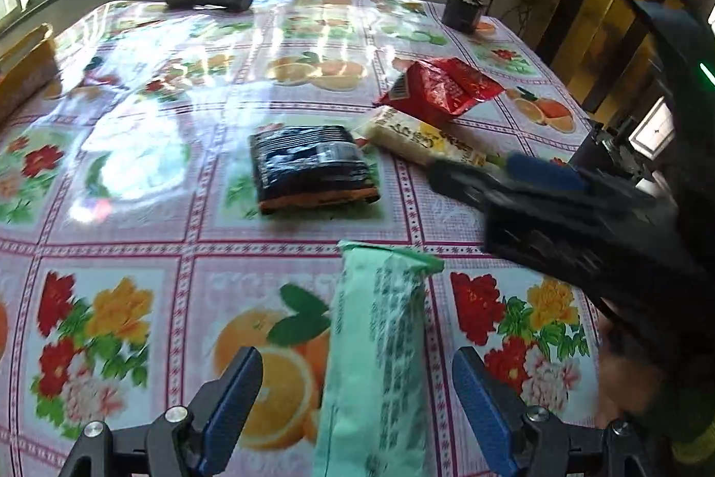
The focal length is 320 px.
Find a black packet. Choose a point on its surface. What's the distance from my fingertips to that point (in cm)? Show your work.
Where the fingertips would meet: pixel (356, 348), depth ≈ 13.1 cm
Black packet: pixel (312, 168), depth ≈ 16.0 cm
Ahead = object depth − fingertip depth = 16.0 − 13.1 = 2.9 cm
Right of the fingertips ≈ -2.3 cm
Down from the fingertips ≈ -8.6 cm
Straight-line distance = √(ahead² + right² + down²) = √(2.9² + (-2.3)² + (-8.6)²) = 9.4 cm
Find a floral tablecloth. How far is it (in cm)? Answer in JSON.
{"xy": [104, 248], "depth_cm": 14.0}
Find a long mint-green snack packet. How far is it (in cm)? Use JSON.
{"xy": [376, 392], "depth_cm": 11.0}
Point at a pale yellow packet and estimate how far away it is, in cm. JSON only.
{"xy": [425, 138], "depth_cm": 18.8}
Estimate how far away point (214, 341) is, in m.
0.132
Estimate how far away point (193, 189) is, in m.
0.165
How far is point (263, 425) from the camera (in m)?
0.119
